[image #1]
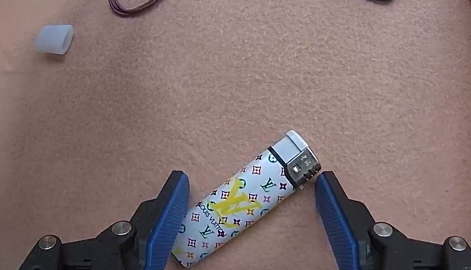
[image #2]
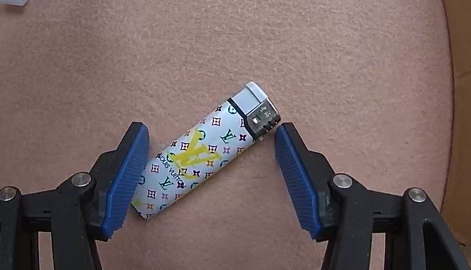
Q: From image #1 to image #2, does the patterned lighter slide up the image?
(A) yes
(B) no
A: A
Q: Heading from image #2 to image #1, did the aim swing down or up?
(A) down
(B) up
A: B
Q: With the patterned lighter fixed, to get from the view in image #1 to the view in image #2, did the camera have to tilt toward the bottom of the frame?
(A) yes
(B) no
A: A
